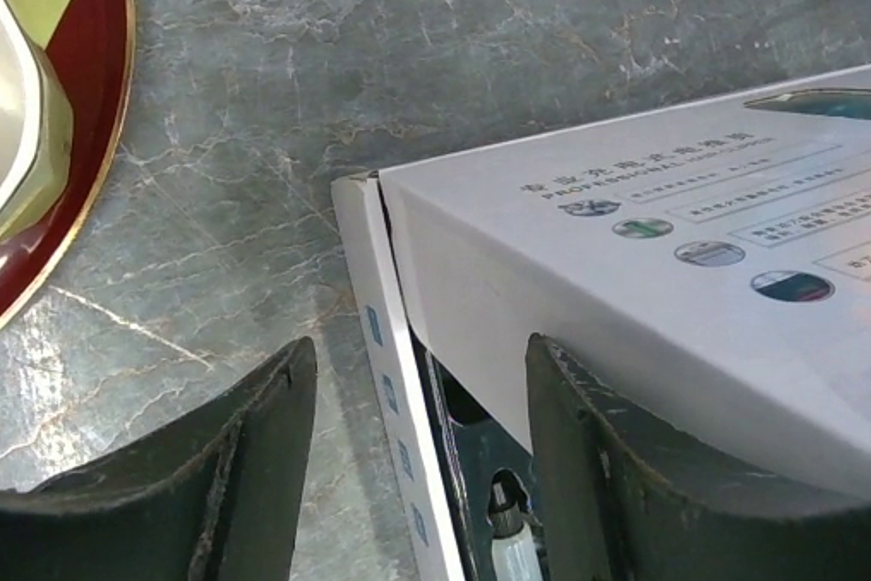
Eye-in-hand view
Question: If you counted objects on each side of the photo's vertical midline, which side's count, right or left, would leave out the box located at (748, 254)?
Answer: left

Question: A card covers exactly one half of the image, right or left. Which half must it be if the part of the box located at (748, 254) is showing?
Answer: left

